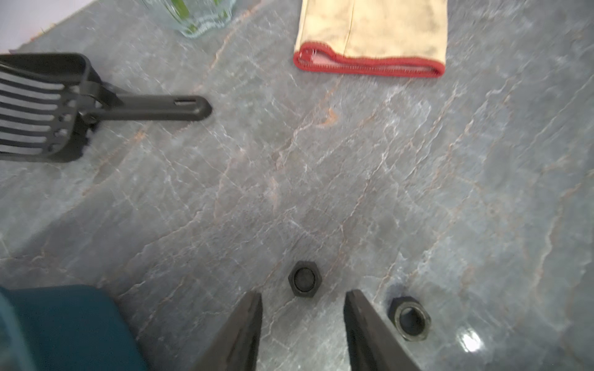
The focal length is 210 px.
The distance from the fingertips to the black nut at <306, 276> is 2 in.
